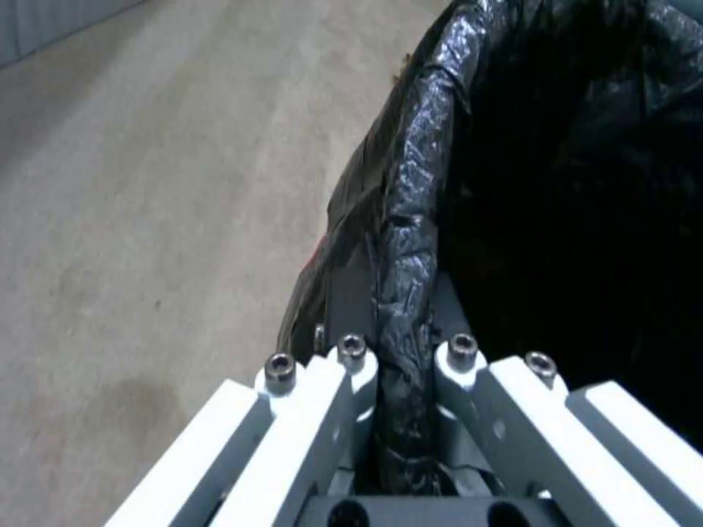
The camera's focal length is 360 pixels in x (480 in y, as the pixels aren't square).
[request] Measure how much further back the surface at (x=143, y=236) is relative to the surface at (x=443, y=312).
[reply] about 41.7 centimetres
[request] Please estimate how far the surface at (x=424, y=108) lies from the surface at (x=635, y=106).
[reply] about 11.7 centimetres
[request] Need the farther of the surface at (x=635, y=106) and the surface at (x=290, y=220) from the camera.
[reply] the surface at (x=290, y=220)
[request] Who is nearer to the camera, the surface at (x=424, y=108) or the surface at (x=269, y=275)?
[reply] the surface at (x=424, y=108)
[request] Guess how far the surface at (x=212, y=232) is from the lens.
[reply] about 56.8 centimetres
